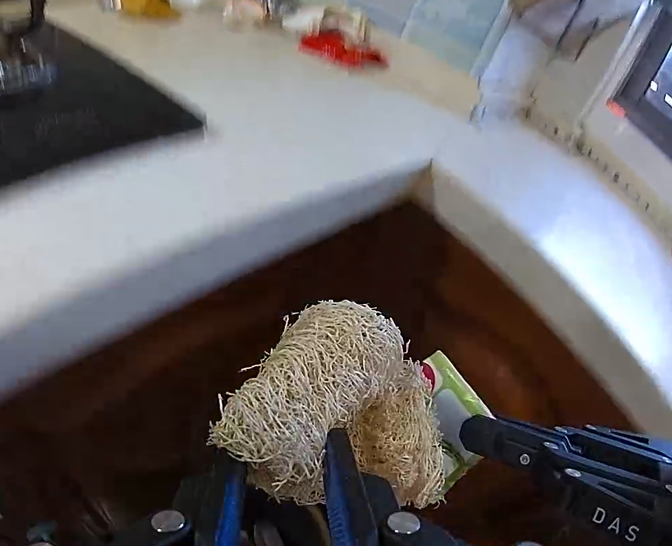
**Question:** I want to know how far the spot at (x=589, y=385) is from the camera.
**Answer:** 282 mm.

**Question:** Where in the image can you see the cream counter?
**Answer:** (x=74, y=256)

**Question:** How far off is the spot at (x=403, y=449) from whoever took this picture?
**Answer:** 132 mm.

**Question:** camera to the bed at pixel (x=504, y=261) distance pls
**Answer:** Can't see any bed.

